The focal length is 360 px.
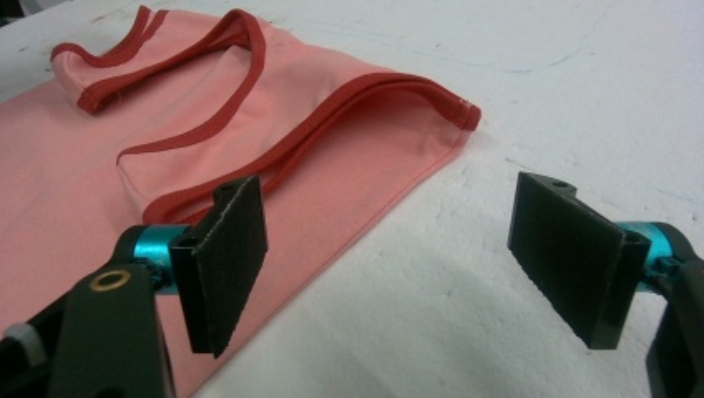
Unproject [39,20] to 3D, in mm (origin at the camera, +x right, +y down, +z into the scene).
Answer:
(-386, -220, 445)

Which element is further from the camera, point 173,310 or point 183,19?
point 183,19

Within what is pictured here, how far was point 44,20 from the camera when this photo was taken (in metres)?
0.440

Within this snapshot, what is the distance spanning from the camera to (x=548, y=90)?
185 mm

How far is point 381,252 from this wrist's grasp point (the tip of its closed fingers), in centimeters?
2.9

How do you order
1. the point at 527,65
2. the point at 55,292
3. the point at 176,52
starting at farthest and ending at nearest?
1. the point at 176,52
2. the point at 527,65
3. the point at 55,292

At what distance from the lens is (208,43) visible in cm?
27.0

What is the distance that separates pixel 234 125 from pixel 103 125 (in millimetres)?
104

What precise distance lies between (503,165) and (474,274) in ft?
0.187

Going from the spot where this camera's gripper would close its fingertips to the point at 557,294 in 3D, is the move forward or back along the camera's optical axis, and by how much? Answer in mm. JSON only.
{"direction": "back", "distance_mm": 31}

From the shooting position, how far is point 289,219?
154 millimetres

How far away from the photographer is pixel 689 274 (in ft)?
0.204

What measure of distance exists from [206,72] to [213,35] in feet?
0.100

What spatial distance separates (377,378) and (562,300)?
5.7cm

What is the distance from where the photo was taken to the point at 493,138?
16.9 centimetres

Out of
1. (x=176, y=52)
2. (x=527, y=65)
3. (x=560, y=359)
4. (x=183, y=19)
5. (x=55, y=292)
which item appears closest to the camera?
(x=560, y=359)

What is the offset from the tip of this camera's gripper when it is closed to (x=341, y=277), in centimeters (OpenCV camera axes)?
(-1.3, 2.3, 2.1)

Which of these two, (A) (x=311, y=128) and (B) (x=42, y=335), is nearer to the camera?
(B) (x=42, y=335)

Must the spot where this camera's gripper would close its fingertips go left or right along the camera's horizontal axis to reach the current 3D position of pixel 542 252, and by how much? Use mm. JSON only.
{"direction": "right", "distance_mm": 37}

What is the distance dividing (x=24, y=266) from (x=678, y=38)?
0.345m

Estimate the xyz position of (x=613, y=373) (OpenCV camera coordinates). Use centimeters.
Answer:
(7.1, 4.8, 9.7)

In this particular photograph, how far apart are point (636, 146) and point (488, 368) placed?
4.60 inches

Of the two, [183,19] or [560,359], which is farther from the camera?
[183,19]

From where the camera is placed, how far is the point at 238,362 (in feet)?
0.391

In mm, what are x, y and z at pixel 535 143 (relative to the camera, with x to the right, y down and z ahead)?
(83, -25, 162)

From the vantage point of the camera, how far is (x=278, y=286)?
5.30 inches

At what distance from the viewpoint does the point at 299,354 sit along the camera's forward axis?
0.118 metres
